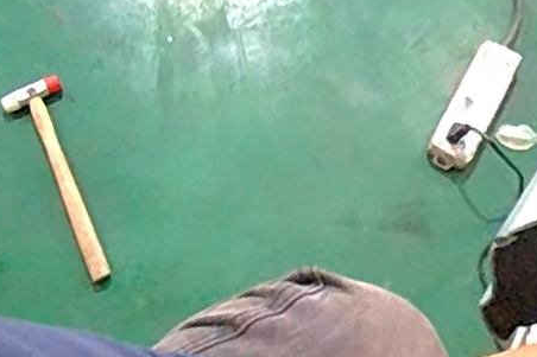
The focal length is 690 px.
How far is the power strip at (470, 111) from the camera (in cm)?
88.3
